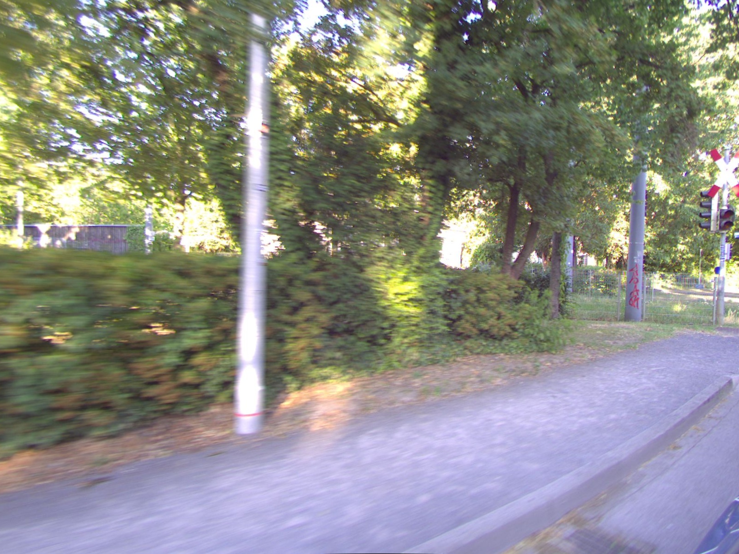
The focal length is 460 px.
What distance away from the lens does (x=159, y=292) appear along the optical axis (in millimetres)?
3292

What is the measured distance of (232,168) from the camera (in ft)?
17.2

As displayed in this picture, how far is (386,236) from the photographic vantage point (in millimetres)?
5227

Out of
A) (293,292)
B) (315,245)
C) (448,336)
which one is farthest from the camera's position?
(448,336)

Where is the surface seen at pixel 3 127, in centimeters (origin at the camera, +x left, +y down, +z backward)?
(474, -186, -604)

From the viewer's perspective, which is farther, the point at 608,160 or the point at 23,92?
the point at 608,160

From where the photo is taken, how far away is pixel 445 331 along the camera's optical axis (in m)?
6.74

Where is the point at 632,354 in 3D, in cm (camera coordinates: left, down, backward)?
(-416, 118, -715)

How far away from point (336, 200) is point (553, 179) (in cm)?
467

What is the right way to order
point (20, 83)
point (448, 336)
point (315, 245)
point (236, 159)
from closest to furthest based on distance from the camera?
point (20, 83) < point (315, 245) < point (236, 159) < point (448, 336)

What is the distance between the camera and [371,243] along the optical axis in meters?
5.03

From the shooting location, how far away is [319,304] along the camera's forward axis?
4.83 m

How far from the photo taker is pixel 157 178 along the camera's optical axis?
7652 mm

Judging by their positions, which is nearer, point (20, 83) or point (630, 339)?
point (20, 83)

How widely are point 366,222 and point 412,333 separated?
59.7 inches

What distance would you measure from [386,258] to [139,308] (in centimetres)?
272

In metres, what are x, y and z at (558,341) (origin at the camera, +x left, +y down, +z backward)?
(-2.94, 0.97, -7.07)

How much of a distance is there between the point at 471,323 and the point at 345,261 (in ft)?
7.86

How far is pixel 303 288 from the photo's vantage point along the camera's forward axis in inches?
175

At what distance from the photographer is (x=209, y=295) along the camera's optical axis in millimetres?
3742

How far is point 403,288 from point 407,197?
4.34ft

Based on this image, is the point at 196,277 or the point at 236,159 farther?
the point at 236,159

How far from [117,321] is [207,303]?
0.64m
